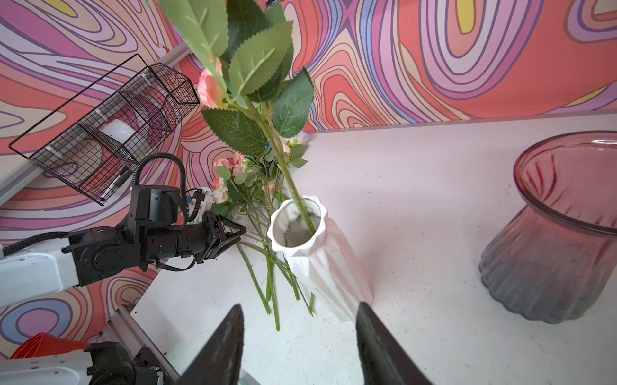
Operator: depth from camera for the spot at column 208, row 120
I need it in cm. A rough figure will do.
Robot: 16 cm
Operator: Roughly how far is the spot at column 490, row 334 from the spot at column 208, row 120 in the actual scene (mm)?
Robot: 418 mm
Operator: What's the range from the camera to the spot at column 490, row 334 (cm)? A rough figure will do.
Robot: 29 cm
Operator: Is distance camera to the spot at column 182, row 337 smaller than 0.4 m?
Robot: no
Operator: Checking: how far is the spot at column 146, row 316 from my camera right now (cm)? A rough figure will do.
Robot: 57 cm
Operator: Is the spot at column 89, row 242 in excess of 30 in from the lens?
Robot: no
